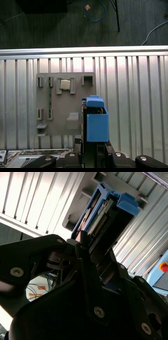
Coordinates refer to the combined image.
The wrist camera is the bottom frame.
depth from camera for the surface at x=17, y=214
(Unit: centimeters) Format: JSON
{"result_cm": 47.4}
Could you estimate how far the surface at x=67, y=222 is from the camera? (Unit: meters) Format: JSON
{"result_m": 0.464}
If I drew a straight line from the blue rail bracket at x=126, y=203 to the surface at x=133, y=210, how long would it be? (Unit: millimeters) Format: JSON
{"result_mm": 8}
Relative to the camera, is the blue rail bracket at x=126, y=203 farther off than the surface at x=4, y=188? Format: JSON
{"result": false}
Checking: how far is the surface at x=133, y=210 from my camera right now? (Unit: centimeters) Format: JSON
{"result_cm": 11.2}
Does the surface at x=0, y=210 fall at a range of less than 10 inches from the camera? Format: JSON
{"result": false}
